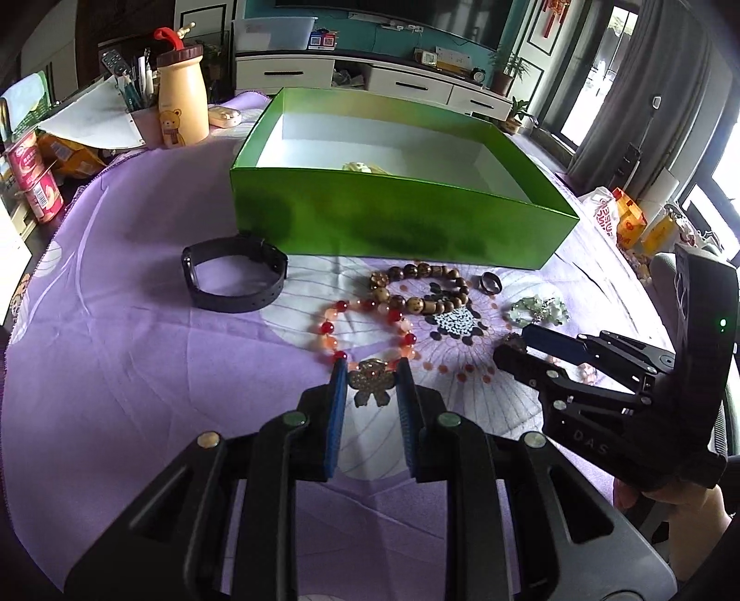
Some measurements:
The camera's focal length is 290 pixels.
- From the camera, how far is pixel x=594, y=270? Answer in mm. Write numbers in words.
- Two hundred eighty-eight millimetres
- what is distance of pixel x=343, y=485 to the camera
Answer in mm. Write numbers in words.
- One hundred twenty-two millimetres
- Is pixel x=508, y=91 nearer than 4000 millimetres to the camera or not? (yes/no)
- Yes
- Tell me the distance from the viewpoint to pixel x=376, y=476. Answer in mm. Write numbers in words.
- One hundred twenty-eight millimetres
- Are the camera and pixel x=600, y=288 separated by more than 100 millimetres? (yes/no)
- Yes
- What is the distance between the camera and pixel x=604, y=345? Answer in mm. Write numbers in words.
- One hundred forty-four millimetres
